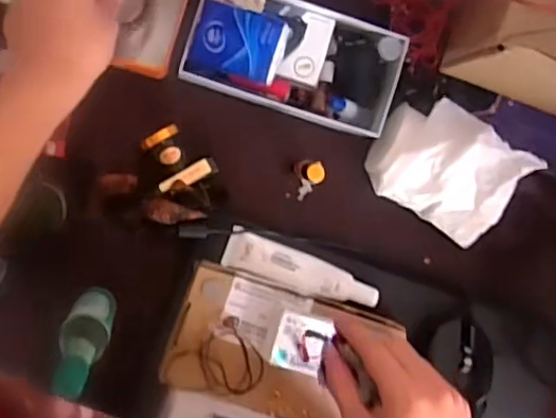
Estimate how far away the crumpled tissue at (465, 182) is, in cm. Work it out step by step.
Endpoints: (384, 128), (508, 206)
True size ≈ 13.3 cm
Size in pixels = √((508 - 384)² + (206 - 128)²) = 146 px
Focal length ≈ 650 px
Depth = focal length × true size / size in pixels = 650 × 13.3 / 146 = 59.2 cm
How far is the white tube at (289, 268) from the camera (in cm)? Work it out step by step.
Endpoints: (225, 245), (379, 300)
True size ≈ 14.9 cm
Size in pixels = √((379 - 225)² + (300 - 245)²) = 164 px
Depth = focal length × true size / size in pixels = 650 × 14.9 / 164 = 59.1 cm
